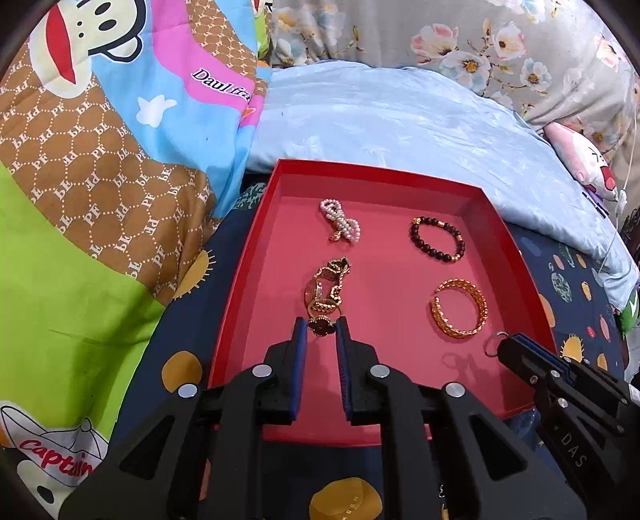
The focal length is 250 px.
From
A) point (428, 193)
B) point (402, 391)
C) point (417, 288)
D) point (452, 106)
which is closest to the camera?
point (402, 391)

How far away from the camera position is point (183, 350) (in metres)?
0.16

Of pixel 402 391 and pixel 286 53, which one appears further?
pixel 286 53

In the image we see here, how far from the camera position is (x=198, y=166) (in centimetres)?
21.6

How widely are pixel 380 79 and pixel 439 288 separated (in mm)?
773

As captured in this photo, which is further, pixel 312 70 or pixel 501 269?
pixel 312 70

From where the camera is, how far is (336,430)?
0.13 metres

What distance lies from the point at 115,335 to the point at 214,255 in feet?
0.39

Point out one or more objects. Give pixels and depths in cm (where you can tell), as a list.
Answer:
- red tray (393, 287): 20.6 cm
- red-stone ring (319, 323)
- bracelets (460, 308)

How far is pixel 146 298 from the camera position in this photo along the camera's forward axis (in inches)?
6.45

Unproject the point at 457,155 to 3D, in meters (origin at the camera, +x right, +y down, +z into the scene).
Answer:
(0.220, -0.168, 0.325)

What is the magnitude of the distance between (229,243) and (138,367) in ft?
0.48

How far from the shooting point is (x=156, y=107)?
0.703 feet

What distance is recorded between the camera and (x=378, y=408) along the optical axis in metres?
0.06

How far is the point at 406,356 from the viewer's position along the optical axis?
0.17m

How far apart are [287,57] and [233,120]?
30.88 inches

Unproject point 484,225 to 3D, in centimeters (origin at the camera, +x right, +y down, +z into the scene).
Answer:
(18.6, -3.9, 23.2)

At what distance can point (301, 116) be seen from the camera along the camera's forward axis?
13.34 inches
